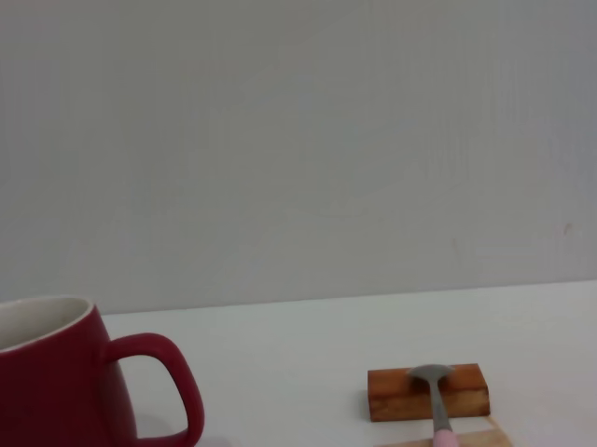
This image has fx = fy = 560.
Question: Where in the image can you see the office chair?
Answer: Office chair not found

Question: What's the depth to point (121,40)? Use millimetres.
Answer: 461 mm

Question: Give a pixel on the cup, and its distance along the optical axis in millimetres.
Answer: (65,373), 235 mm

